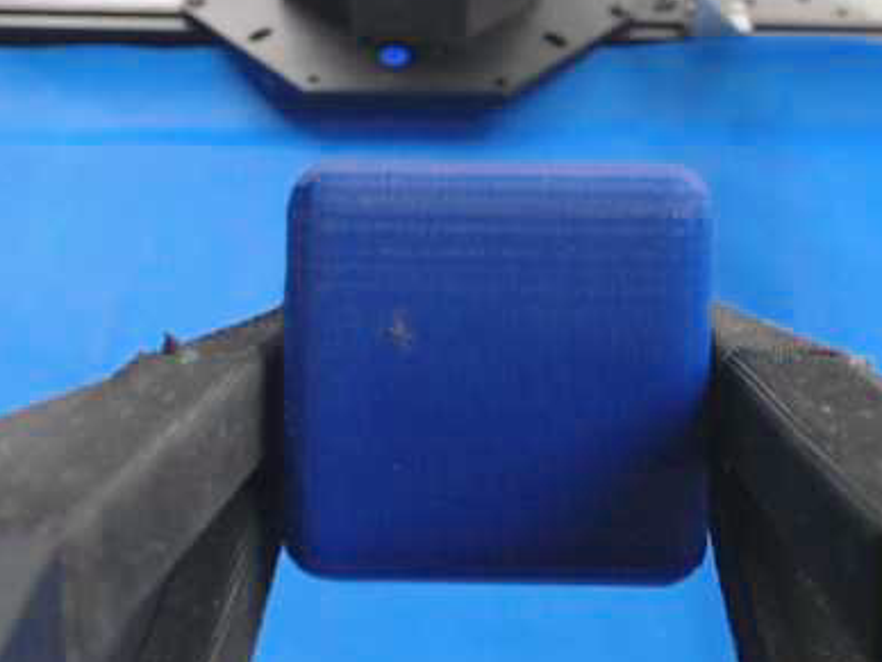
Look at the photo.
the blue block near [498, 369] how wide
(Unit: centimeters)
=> The blue block near [498, 369] is roughly 4.2 cm across.
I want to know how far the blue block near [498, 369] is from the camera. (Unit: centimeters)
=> The blue block near [498, 369] is at a depth of 14.3 cm.
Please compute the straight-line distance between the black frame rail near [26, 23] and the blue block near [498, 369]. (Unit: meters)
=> The black frame rail near [26, 23] and the blue block near [498, 369] are 0.540 m apart.
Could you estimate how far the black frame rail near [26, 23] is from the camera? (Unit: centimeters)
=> The black frame rail near [26, 23] sits 63.0 cm from the camera.
